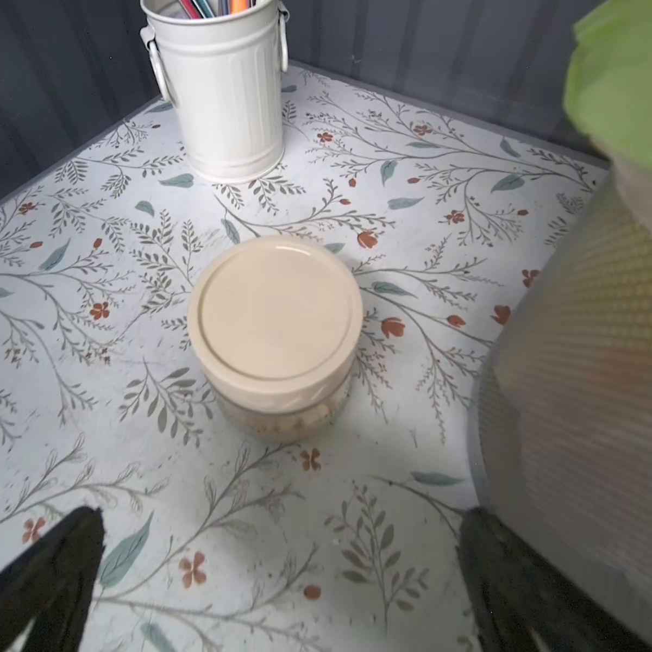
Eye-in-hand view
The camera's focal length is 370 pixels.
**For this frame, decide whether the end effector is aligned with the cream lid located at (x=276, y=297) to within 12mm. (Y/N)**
N

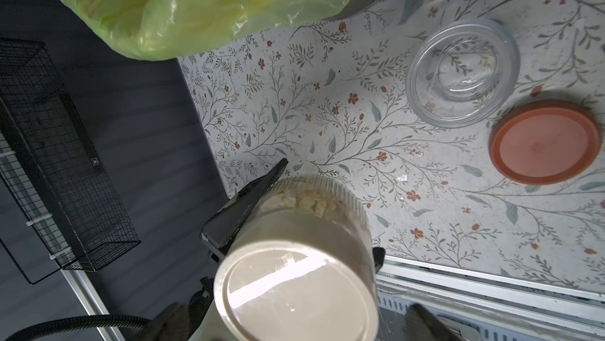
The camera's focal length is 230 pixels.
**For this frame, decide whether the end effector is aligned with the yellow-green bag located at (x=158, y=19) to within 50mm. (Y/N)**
N

